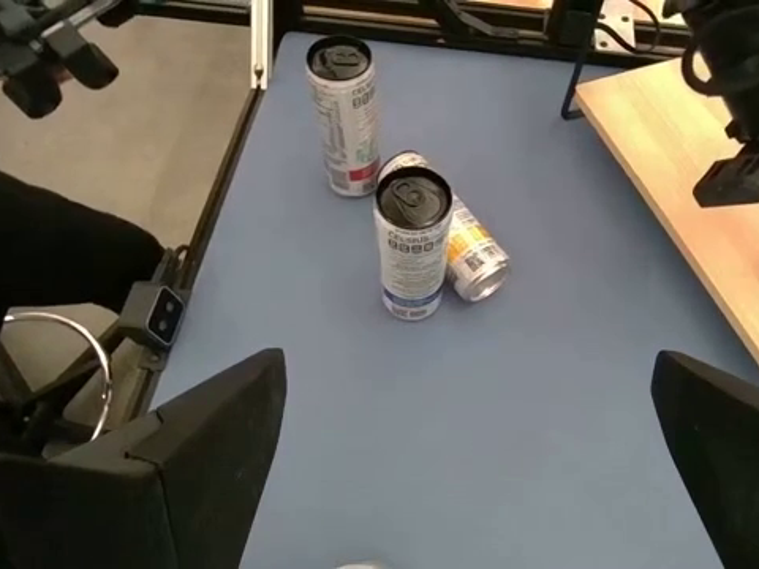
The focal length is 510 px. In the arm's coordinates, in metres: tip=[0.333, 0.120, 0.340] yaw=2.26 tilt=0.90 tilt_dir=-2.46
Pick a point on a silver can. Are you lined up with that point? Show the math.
Silver can: at (413, 203)
Going straight down, the gripper lands at: (440, 531)
Gap right in the image ≈ -0.021 m
Gap up in the image ≈ 0.190 m
Image right, in the arm's axes = (cos(yaw), sin(yaw)) = (cos(2.26), sin(2.26)) = (-0.636, 0.772)
Image up, in the arm's axes = (-sin(yaw), cos(yaw)) = (-0.772, -0.636)
Move = gap right × image right + gap up × image up = -0.021 × (-0.636, 0.772) + 0.190 × (-0.772, -0.636) = (-0.133, -0.137) m
New position = tip + move = (0.333, 0.120) + (-0.133, -0.137) = (0.200, -0.017) m
Distance to move = √((-0.133)² + (-0.137)²) = 0.191 m
Lined up (within 0.02 m)? 0.191 ≥ 0.02, so no
